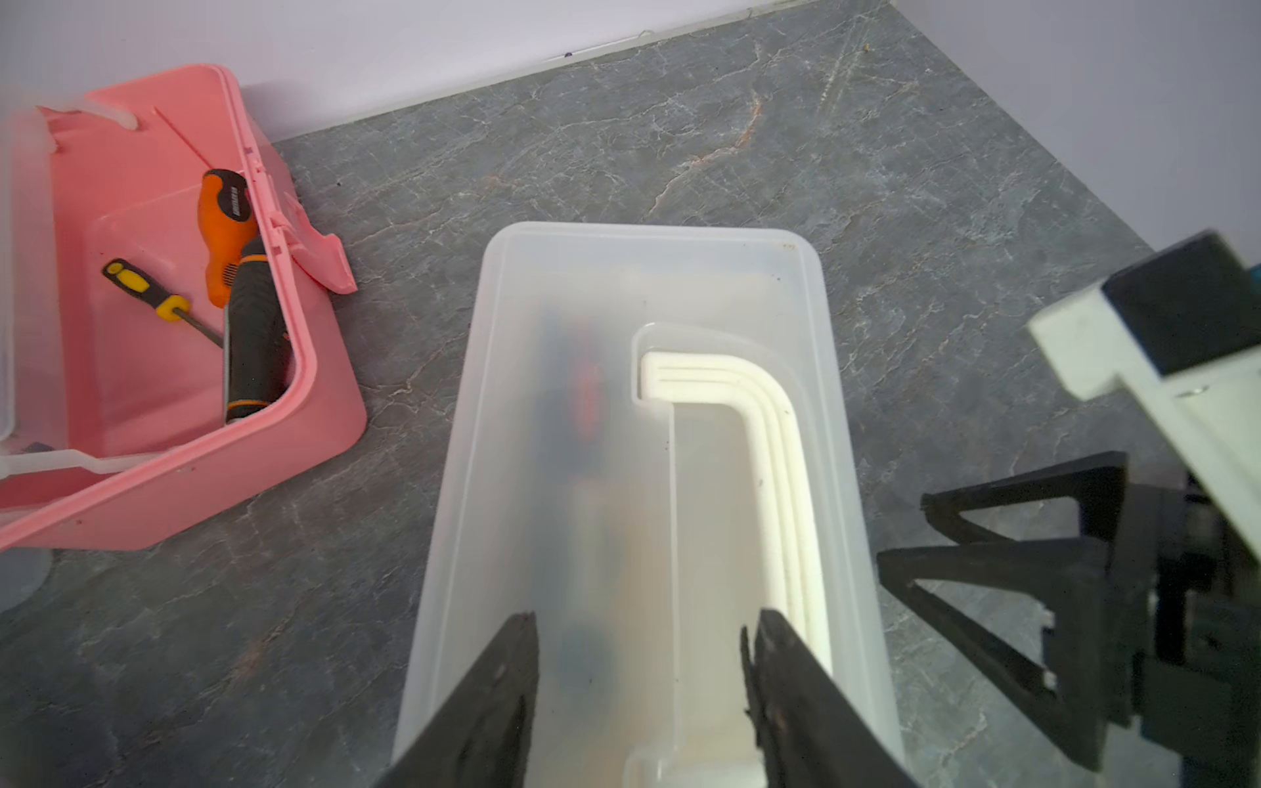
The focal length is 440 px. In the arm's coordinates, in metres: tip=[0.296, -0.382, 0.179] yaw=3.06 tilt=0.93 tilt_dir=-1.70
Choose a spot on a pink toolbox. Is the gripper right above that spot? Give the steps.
Pink toolbox: at (125, 461)
Spot straight below the gripper: (617, 630)
Error right in the image ≈ -0.220 m
Error up in the image ≈ 0.063 m
Image right, in the arm's axes = (cos(yaw), sin(yaw)) = (cos(3.06), sin(3.06)) = (-0.997, 0.082)
Image up, in the arm's axes = (-sin(yaw), cos(yaw)) = (-0.082, -0.997)
Move = error right * image right + error up * image up = -0.220 * (-0.997, 0.082) + 0.063 * (-0.082, -0.997) = (0.214, -0.081) m
New position = tip + move = (0.296, -0.382) + (0.214, -0.081) = (0.510, -0.463) m
Length of the move = sqrt(0.214^2 + (-0.081)^2) = 0.229 m
Lined up (within 0.02 m)? 0.229 >= 0.02, so no
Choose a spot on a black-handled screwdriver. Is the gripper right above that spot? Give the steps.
Black-handled screwdriver: at (173, 307)
Spot straight below the gripper: (617, 630)
Error right in the image ≈ -0.299 m
Error up in the image ≈ 0.180 m
Image right, in the arm's axes = (cos(yaw), sin(yaw)) = (cos(3.06), sin(3.06)) = (-0.997, 0.082)
Image up, in the arm's axes = (-sin(yaw), cos(yaw)) = (-0.082, -0.997)
Move = error right * image right + error up * image up = -0.299 * (-0.997, 0.082) + 0.180 * (-0.082, -0.997) = (0.283, -0.204) m
New position = tip + move = (0.296, -0.382) + (0.283, -0.204) = (0.579, -0.586) m
Length of the move = sqrt(0.283^2 + (-0.204)^2) = 0.349 m
Lined up (within 0.02 m)? 0.349 >= 0.02, so no
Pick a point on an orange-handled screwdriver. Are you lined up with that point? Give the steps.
Orange-handled screwdriver: at (225, 215)
Spot straight below the gripper: (617, 630)
Error right in the image ≈ -0.273 m
Error up in the image ≈ 0.239 m
Image right, in the arm's axes = (cos(yaw), sin(yaw)) = (cos(3.06), sin(3.06)) = (-0.997, 0.082)
Image up, in the arm's axes = (-sin(yaw), cos(yaw)) = (-0.082, -0.997)
Move = error right * image right + error up * image up = -0.273 * (-0.997, 0.082) + 0.239 * (-0.082, -0.997) = (0.253, -0.261) m
New position = tip + move = (0.296, -0.382) + (0.253, -0.261) = (0.549, -0.643) m
Length of the move = sqrt(0.253^2 + (-0.261)^2) = 0.363 m
Lined up (within 0.02 m)? 0.363 >= 0.02, so no
